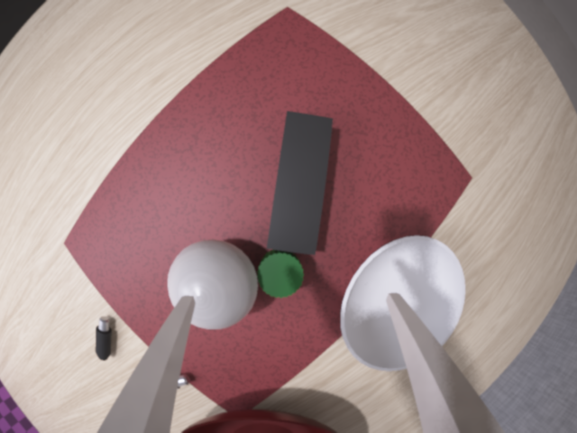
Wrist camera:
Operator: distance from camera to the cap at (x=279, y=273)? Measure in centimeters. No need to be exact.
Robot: 18 cm
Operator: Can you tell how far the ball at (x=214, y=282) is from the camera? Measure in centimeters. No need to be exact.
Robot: 15 cm
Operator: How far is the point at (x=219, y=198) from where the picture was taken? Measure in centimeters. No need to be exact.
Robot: 21 cm
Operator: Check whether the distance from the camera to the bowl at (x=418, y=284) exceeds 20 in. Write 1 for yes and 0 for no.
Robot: 0
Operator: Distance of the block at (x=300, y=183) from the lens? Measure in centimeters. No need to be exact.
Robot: 19 cm
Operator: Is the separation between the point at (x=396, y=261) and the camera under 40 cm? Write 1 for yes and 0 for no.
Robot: 1
